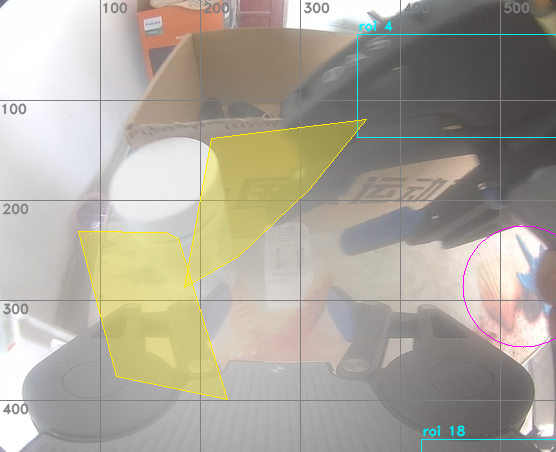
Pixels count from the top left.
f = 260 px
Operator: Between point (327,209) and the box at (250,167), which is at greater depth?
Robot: point (327,209)
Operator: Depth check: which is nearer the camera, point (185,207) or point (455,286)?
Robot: point (185,207)
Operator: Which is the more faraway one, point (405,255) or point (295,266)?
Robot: point (405,255)
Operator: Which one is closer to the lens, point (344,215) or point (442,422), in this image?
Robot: point (442,422)
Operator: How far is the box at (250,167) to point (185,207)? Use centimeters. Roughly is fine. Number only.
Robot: 5
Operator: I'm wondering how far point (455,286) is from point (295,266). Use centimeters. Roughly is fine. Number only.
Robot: 16
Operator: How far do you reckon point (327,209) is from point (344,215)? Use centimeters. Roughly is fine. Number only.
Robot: 2
